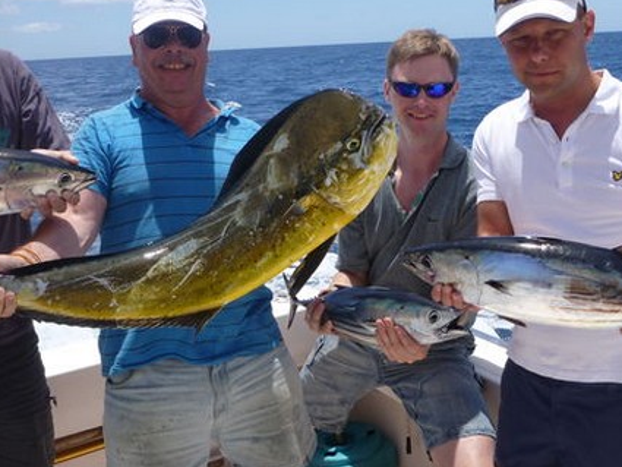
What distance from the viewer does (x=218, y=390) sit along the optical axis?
2502mm

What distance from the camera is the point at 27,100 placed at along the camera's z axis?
101 inches

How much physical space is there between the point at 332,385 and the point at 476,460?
769 mm

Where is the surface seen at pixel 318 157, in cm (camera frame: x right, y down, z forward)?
(2, -18, 166)

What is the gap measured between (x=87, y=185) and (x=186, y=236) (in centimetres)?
53

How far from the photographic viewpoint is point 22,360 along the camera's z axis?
2.66 metres

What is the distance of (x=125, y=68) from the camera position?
54935 millimetres

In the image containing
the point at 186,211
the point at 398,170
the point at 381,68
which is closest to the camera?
the point at 186,211

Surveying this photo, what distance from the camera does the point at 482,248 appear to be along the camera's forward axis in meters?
2.17

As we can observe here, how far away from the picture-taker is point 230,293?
68.5 inches

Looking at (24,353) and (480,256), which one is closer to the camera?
(480,256)

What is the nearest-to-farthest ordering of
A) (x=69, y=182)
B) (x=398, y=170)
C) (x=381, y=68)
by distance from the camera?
(x=69, y=182) → (x=398, y=170) → (x=381, y=68)

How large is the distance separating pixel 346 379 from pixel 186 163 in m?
1.37

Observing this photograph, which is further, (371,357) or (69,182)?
(371,357)

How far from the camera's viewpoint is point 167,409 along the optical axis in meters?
2.43

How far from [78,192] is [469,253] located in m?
1.20

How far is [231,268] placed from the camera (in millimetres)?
1708

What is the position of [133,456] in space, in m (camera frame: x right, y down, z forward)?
(-0.62, 0.77, 2.45)

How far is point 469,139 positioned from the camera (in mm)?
14737

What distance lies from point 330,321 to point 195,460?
0.72 meters

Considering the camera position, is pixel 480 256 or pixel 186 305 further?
pixel 480 256

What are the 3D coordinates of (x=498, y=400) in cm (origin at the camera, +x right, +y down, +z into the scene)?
(83, 74, 326)

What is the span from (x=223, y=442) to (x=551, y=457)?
1.17 m
